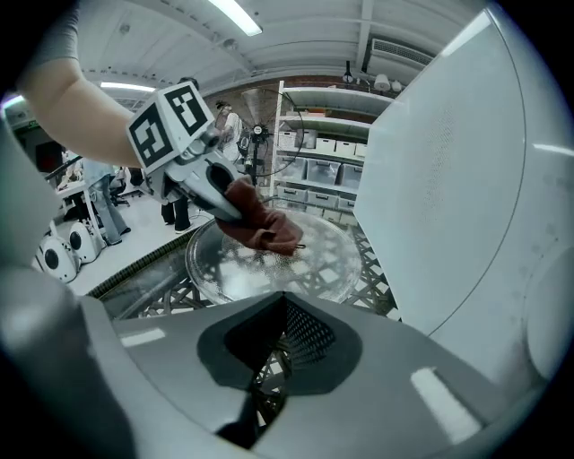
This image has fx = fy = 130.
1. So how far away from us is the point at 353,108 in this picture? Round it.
Approximately 158 cm
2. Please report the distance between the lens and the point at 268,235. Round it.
Approximately 20 cm
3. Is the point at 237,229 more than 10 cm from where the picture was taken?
Yes
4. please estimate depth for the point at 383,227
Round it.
Approximately 17 cm
